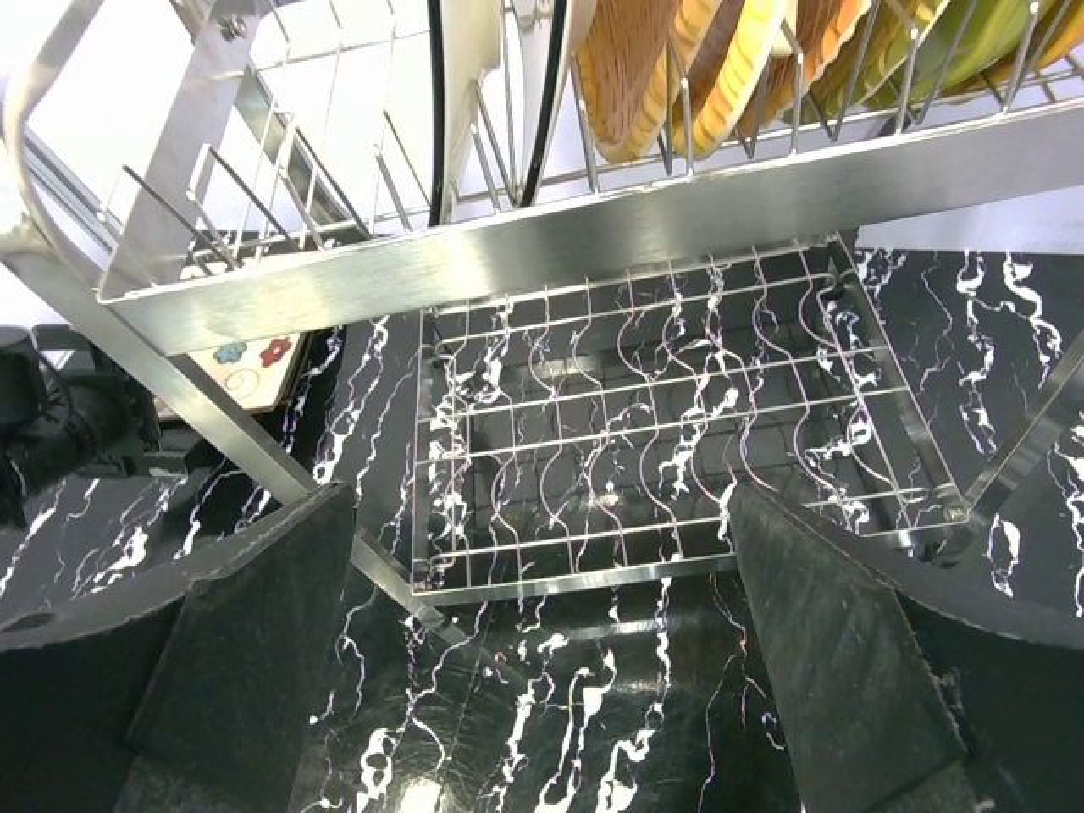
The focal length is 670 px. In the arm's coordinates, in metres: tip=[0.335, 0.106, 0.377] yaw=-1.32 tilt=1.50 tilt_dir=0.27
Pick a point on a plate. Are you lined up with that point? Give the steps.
Plate: at (566, 33)
Going straight down, the gripper lands at: (654, 755)
Offset right in the image ≈ 0.018 m (measured parallel to the ground, though from here the point appears left of the landing spot)
Offset up in the image ≈ 0.101 m
Image right, in the arm's axes = (cos(yaw), sin(yaw)) = (cos(-1.32), sin(-1.32)) = (0.248, -0.969)
Image up, in the arm's axes = (-sin(yaw), cos(yaw)) = (0.969, 0.248)
Move = offset right * image right + offset up * image up = 0.018 * (0.248, -0.969) + 0.101 * (0.969, 0.248) = (0.102, 0.008) m
New position = tip + move = (0.335, 0.106) + (0.102, 0.008) = (0.437, 0.114) m
Distance to move = sqrt(0.102^2 + 0.008^2) = 0.102 m
Lined up (within 0.02 m)? 0.102 >= 0.02, so no
